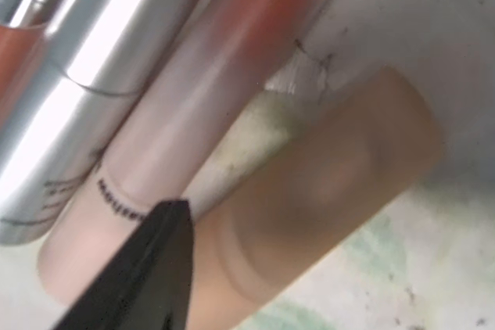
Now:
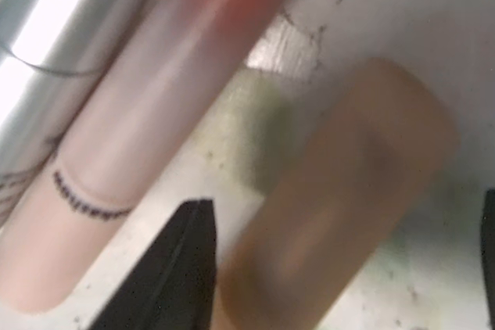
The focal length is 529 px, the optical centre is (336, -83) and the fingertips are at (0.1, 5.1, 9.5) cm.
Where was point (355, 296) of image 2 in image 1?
[359, 297]
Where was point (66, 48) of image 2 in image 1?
[111, 71]
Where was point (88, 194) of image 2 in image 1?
[128, 199]
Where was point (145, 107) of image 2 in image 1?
[177, 124]
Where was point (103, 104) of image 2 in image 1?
[141, 121]
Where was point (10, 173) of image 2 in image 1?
[60, 180]
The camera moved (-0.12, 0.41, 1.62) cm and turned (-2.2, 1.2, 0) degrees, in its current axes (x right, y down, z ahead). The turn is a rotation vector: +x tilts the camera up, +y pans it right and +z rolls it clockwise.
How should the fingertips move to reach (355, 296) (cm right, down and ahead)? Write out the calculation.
Match in image 1: (359, 297)
Lens distortion: small, but non-square pixels can throw off triangulation
Estimated depth ~ 11.0 cm
Right of the camera ~ 0.4 cm
Down from the camera ~ 7.4 cm
From the fingertips = (right, down, depth) - fingertips = (0.4, 7.4, 11.0) - (0.1, 5.1, 9.5) = (0.3, 2.3, 1.5) cm
Between the fingers? no
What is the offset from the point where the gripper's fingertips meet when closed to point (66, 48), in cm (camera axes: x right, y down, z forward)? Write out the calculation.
Match in image 1: (111, 71)
Lens distortion: small
Corrected for the turn = (111, 71) rotated by (2.2, -1.2, 0) degrees = (100, 50)
Disparity in x = 100 - 66 = 34 px
Pixels from centre = 100 - 336 = -236 px
Depth = (focal length * move right - pixels from centre * move ahead) / disparity = (529 * (-0.12) - (-236) * 1.62) / 34 = (-63.48 - (-382.32)) / 34 = 318.84 / 34 = 9.4 cm
Right of the camera = (x - centre x) * depth / focal length = (66 - 336) * 9.4 / 529 = -4.8 cm
Down from the camera = (y - centre y) * depth / focal length = (48 - (-83)) * 9.4 / 529 = 2.3 cm
From the fingertips = (right, down, depth) - fingertips = (-4.8, 2.3, 9.4) - (0.1, 5.1, 9.5) = (-4.9, -2.8, -0.1) cm
Between the fingers? no
